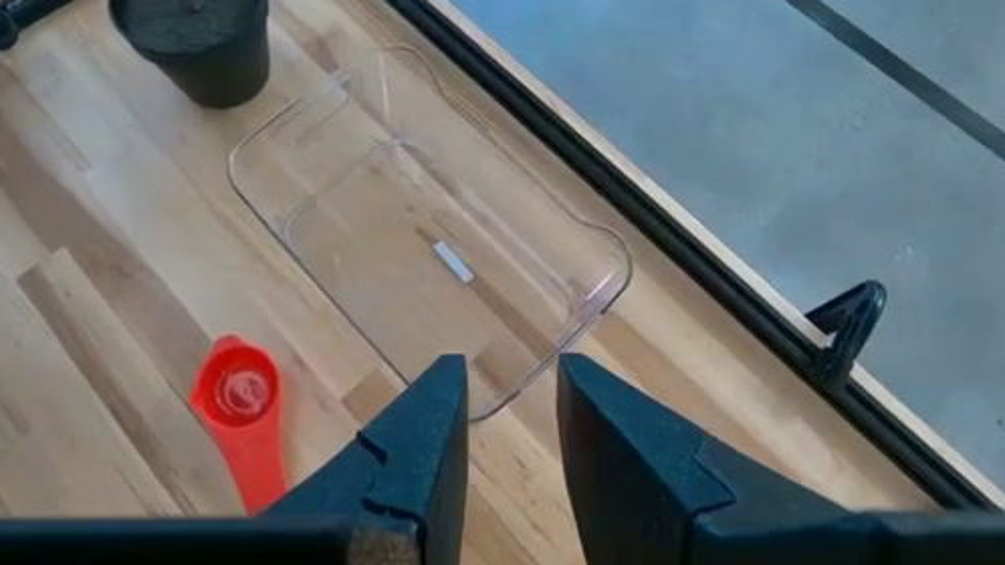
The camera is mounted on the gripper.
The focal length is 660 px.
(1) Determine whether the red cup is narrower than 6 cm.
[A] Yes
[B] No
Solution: [A]
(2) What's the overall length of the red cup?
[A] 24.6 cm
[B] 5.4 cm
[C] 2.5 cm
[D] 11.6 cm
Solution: [D]
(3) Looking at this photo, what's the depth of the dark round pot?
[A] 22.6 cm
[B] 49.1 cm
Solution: [B]
